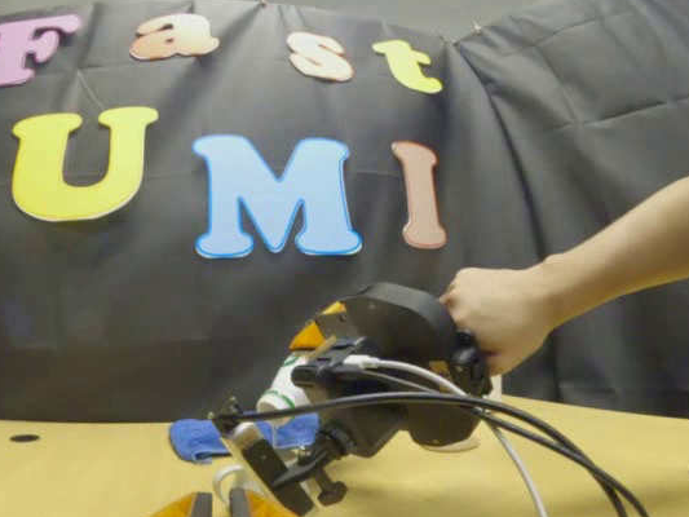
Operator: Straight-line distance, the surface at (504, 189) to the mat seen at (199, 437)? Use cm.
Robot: Approximately 110.4 centimetres.
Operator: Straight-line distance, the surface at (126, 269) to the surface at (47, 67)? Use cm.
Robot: Approximately 74.6 centimetres.
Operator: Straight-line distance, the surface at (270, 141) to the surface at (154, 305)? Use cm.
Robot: Approximately 53.4 centimetres.
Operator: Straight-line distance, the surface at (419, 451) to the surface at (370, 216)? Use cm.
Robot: Approximately 63.3 centimetres.
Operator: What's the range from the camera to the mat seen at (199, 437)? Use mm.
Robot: It's roughly 544 millimetres from the lens.
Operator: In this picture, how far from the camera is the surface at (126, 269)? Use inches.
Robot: Approximately 29.8 inches.
